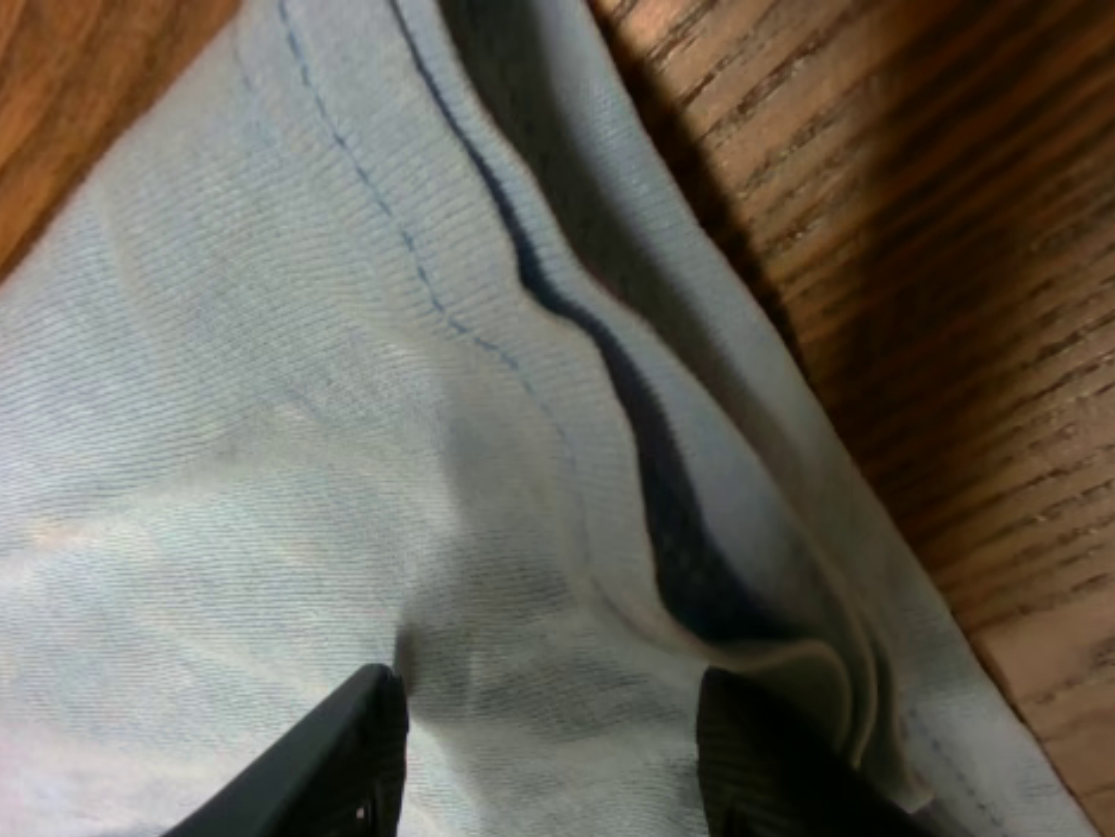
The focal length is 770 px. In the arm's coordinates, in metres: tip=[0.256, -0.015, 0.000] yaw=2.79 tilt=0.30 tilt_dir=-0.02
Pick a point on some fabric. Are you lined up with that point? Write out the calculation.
Fabric: at (369, 407)
Going straight down, the gripper lands at: (564, 663)
Gap right in the image: about -0.024 m
Gap up in the image: about 0.034 m
Image right, in the arm's axes = (cos(yaw), sin(yaw)) = (cos(2.79), sin(2.79)) = (-0.939, 0.344)
Image up, in the arm's axes = (-sin(yaw), cos(yaw)) = (-0.344, -0.939)
Move = gap right * image right + gap up * image up = -0.024 * (-0.939, 0.344) + 0.034 * (-0.344, -0.939) = (0.011, -0.040) m
New position = tip + move = (0.256, -0.015) + (0.011, -0.040) = (0.267, -0.055) m
Distance to move = sqrt(0.011^2 + (-0.040)^2) = 0.041 m
Lined up (within 0.02 m)? 0.041 >= 0.02, so no
